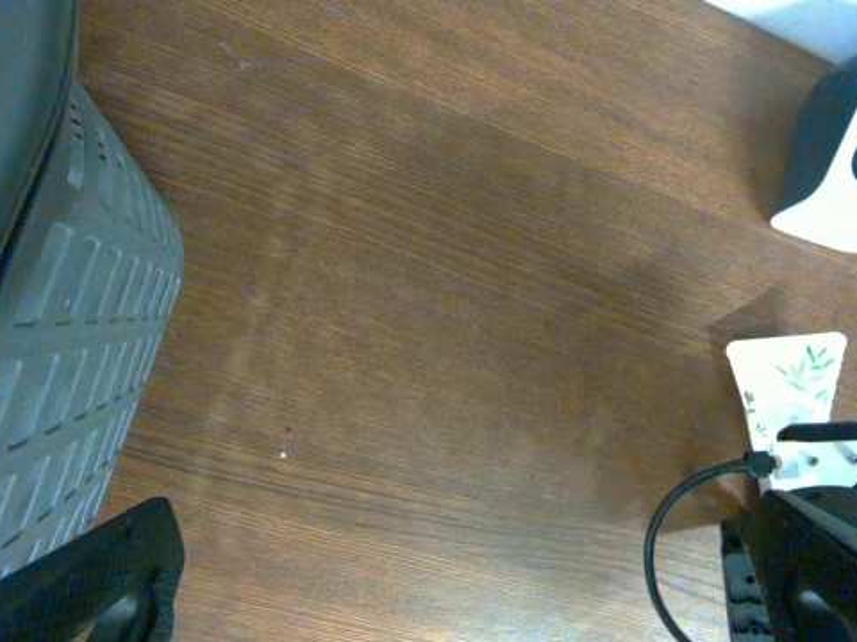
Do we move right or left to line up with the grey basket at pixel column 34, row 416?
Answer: That's left.
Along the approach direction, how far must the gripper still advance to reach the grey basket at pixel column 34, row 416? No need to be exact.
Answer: 67 millimeters in the pointing direction.
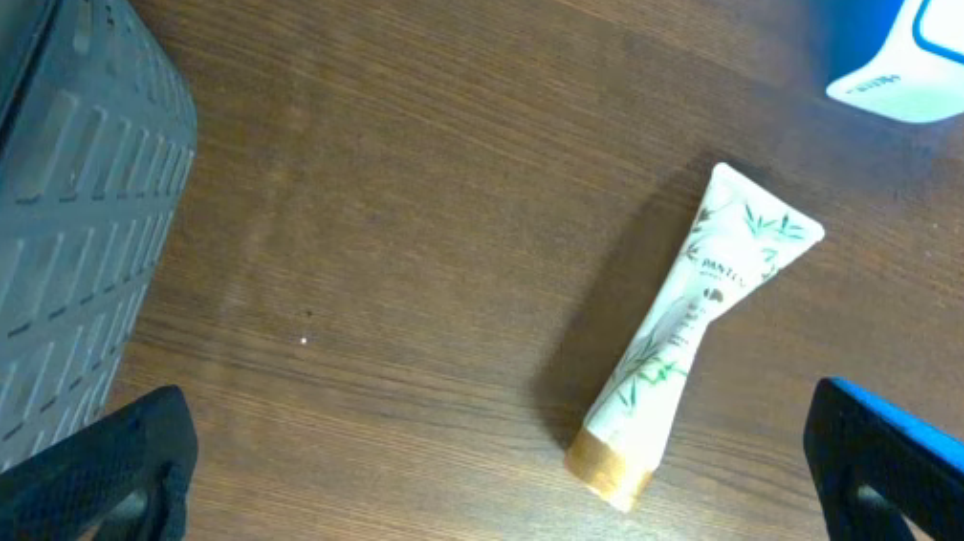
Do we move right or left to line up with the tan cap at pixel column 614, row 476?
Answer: That's right.
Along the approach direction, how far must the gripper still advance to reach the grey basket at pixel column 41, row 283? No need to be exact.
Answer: 68 millimeters in the pointing direction.
